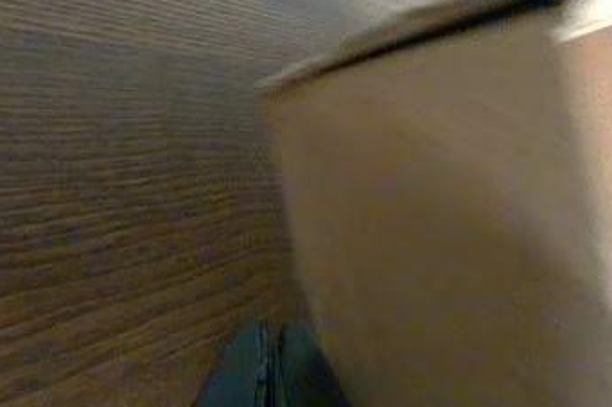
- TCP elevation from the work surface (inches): 3.5
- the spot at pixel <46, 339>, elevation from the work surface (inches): 0.0
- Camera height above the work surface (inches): 5.9
